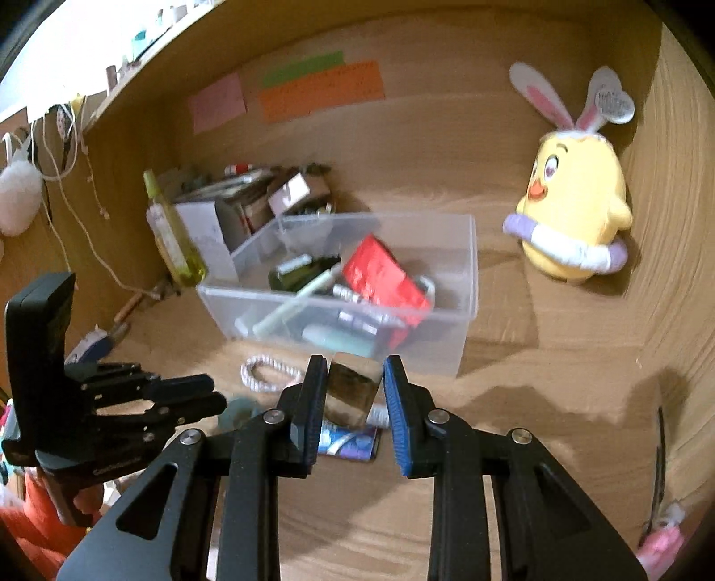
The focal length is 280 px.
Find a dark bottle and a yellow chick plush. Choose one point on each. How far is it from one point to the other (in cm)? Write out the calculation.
Dark bottle: pixel (289, 277), depth ≈ 29.5 cm
Yellow chick plush: pixel (567, 221), depth ≈ 20.0 cm
Offset across the image ≈ 28.2 cm
Depth offset = 29.5 - 20.0 = 9.5 cm
Total distance = sqrt(offset across the image^2 + depth offset^2) = sqrt(28.2^2 + 9.5^2) = 29.8 cm
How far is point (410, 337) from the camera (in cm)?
19.3
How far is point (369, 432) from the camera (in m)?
0.178
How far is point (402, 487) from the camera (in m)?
0.147
